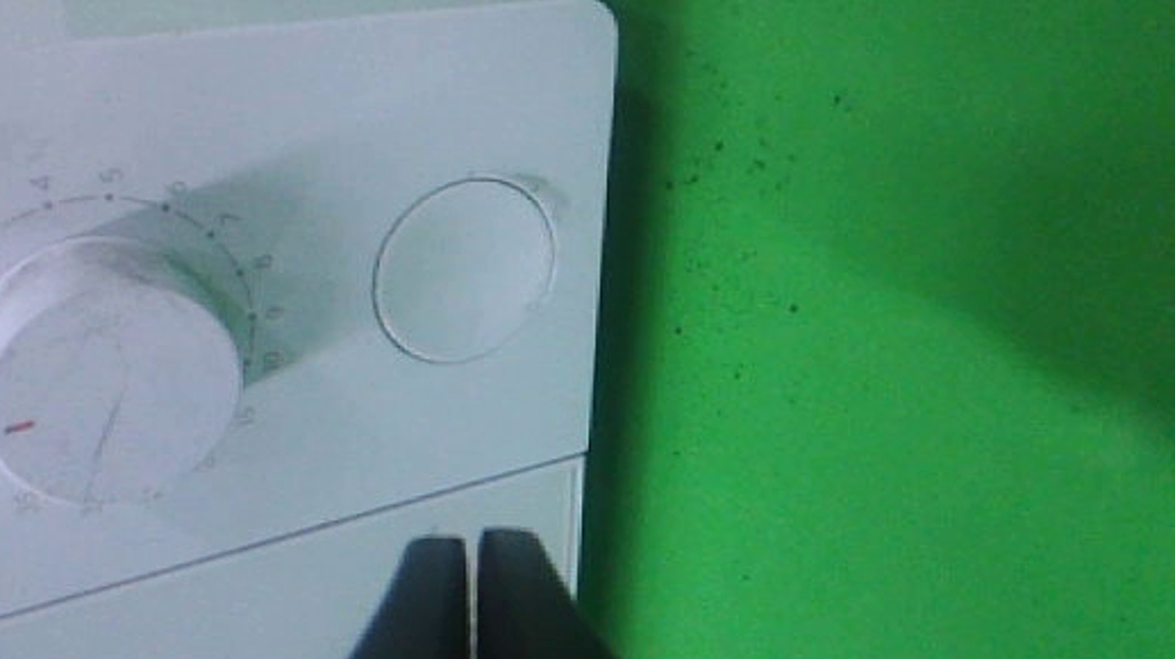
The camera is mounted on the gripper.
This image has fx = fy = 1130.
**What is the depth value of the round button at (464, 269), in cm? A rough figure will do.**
20 cm

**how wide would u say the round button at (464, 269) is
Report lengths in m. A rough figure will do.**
0.03 m

